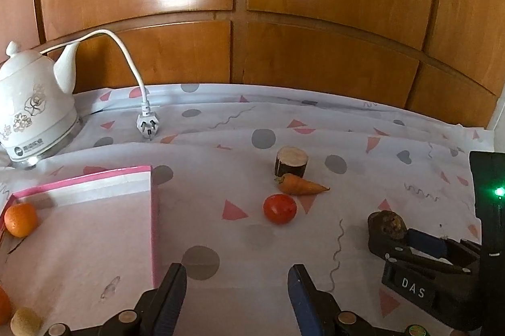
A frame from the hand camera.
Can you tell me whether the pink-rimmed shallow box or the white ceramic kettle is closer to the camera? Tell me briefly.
Going with the pink-rimmed shallow box.
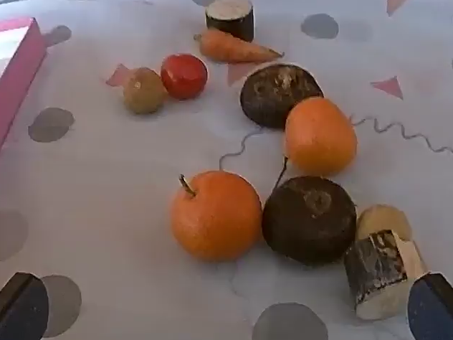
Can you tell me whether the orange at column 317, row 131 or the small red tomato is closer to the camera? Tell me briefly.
Going with the orange.
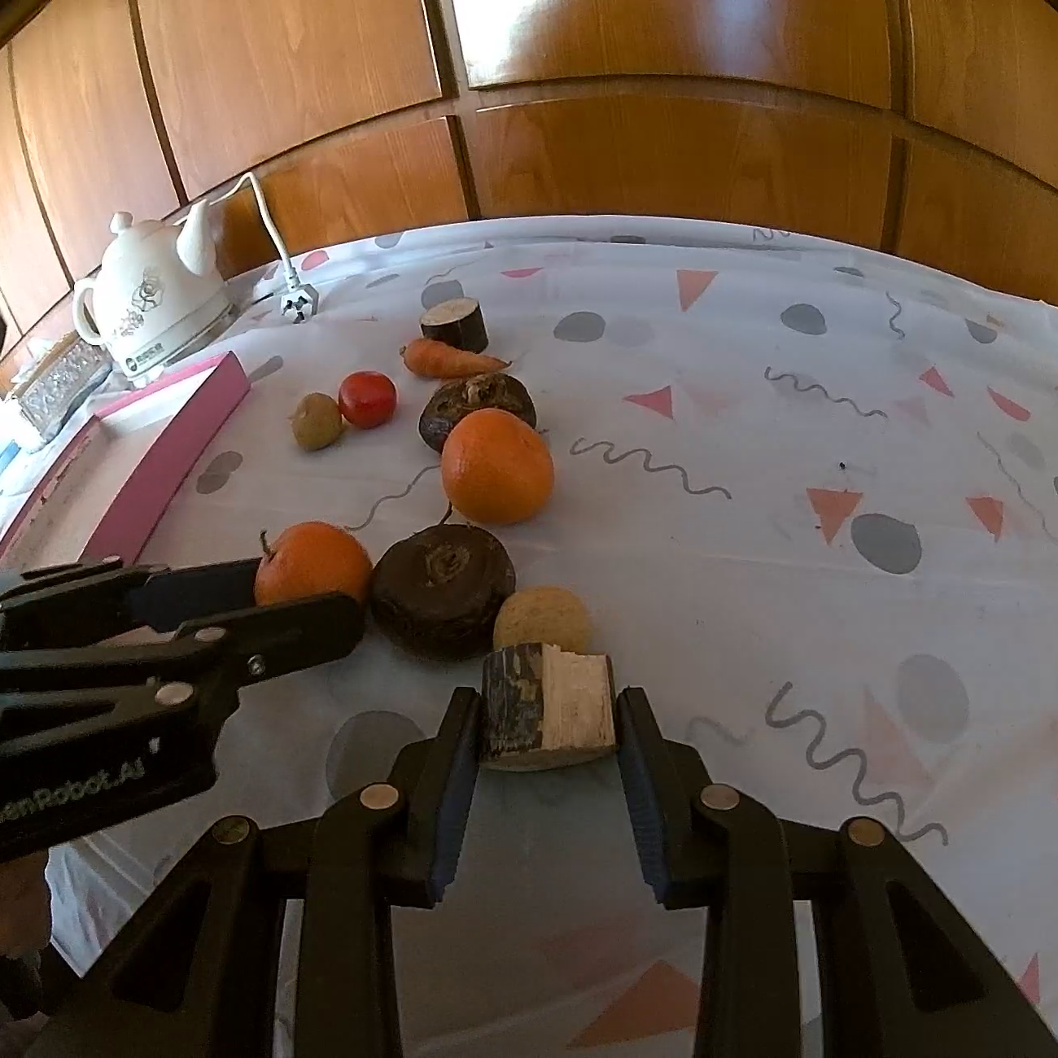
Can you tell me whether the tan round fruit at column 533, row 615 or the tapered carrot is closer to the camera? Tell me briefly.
Going with the tan round fruit.
